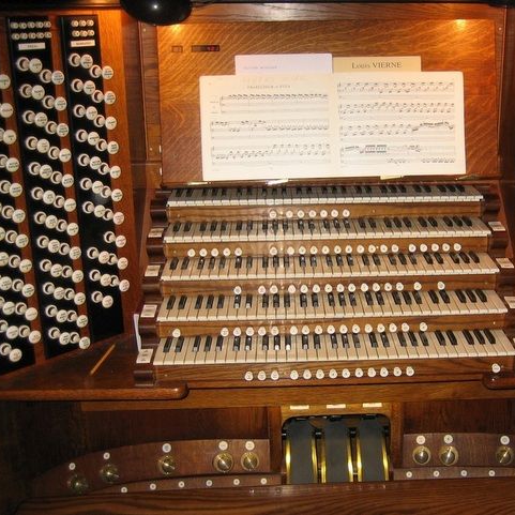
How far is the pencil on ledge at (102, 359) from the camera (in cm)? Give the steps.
Edges: (115, 344), (90, 375)
Physical size ~ 16.2 cm
Apparent size = sqrt((115 - 90)**2 + (375 - 344)**2) = 40 px
Focal length ~ 700 px
Depth = focal length * physical size / apparent size = 700 * 16.2 / 40 = 283.5 cm
